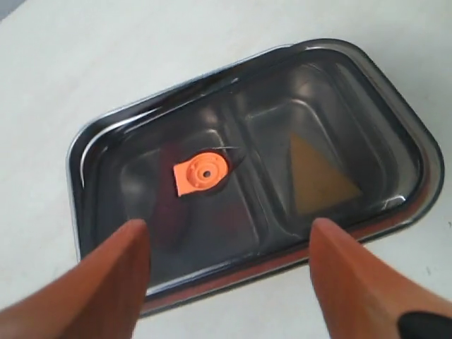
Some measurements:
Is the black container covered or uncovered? The black container looks uncovered, with its inside in view.
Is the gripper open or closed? The gripper is open, with its two fingers apart.
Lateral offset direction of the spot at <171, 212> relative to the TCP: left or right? left
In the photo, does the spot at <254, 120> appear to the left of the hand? no
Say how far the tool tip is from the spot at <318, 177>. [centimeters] around 18.3 cm
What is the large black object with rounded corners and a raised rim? It is a shallow tray or container with a divider inside.
